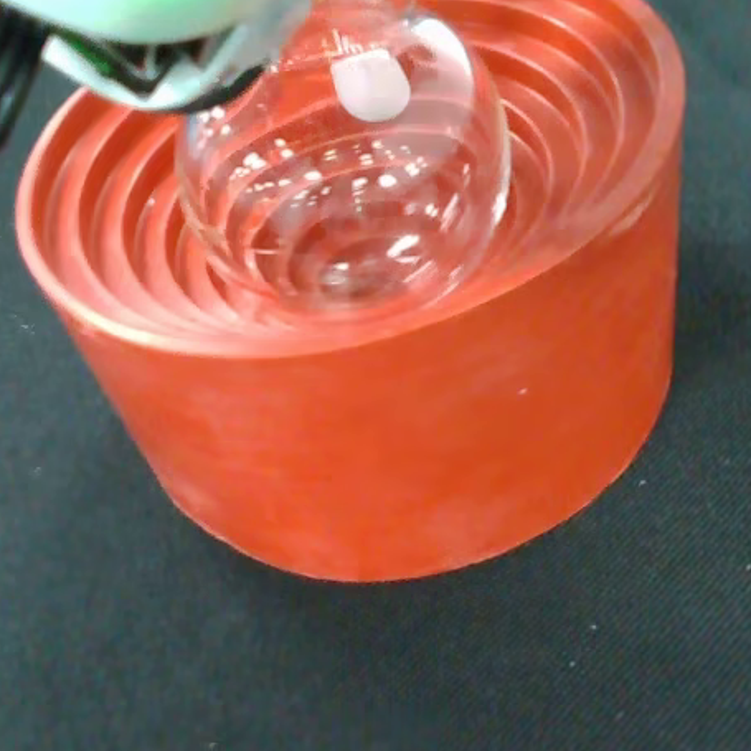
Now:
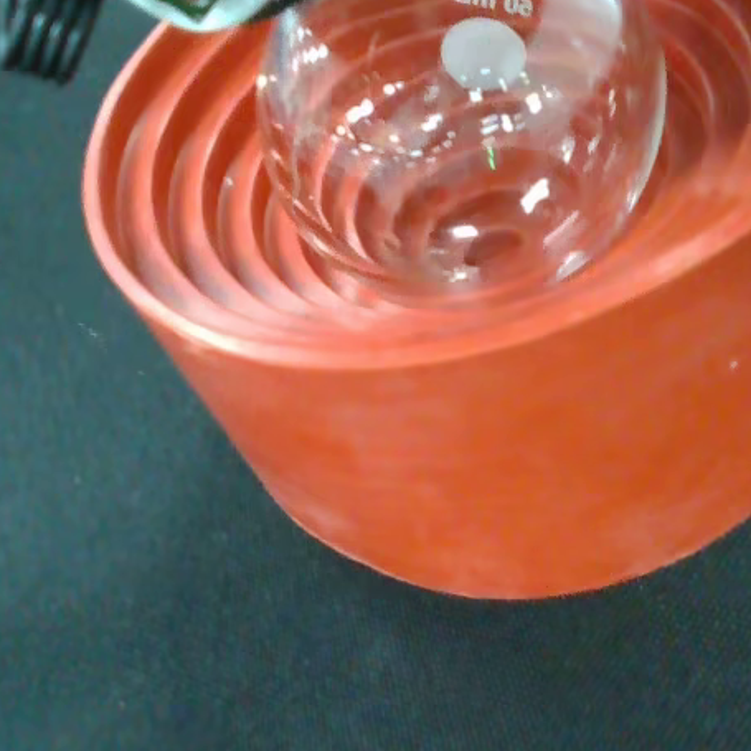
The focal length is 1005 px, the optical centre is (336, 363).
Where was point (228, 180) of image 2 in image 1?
[151, 201]
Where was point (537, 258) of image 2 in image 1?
[399, 293]
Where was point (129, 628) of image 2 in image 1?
[14, 582]
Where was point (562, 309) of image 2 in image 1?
[377, 325]
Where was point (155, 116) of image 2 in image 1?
[90, 144]
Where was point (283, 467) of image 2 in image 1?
[159, 446]
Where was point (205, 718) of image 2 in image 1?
[68, 662]
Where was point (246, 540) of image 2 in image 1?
[129, 516]
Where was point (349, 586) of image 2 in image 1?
[211, 562]
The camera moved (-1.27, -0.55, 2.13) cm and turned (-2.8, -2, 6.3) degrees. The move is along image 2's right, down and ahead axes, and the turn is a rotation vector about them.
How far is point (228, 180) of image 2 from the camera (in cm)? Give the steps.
In image 1: (151, 201)
Lens distortion: small
Corrected for the turn = (151, 201) rotated by (2.8, 2, -6.3) degrees = (166, 171)
Disparity in x = 166 - 228 = -62 px
Pixels from centre = 166 - 336 = -170 px
Depth = (focal length * move right - pixels from centre * move ahead) / disparity = (1005 * (-1.27) - (-170) * 2.13) / (-62) = (-1276.35 - (-362.1)) / (-62) = -914.25 / (-62) = 14.7 cm
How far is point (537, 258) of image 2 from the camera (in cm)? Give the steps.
In image 1: (399, 293)
Lens distortion: small
Corrected for the turn = (399, 293) rotated by (2.8, 2, -6.3) degrees = (424, 235)
Disparity in x = 424 - 537 = -113 px
Pixels from centre = 424 - 336 = 88 px
Depth = (focal length * move right - pixels from centre * move ahead) / disparity = (1005 * (-1.27) - 88 * 2.13) / (-113) = (-1276.35 - 187.44) / (-113) = -1463.79 / (-113) = 13.0 cm
